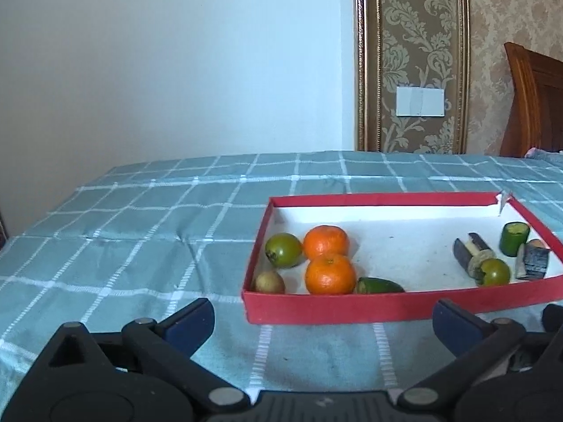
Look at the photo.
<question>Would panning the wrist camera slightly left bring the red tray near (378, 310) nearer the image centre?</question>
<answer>No</answer>
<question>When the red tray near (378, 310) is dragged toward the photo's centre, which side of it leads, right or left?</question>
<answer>Left</answer>
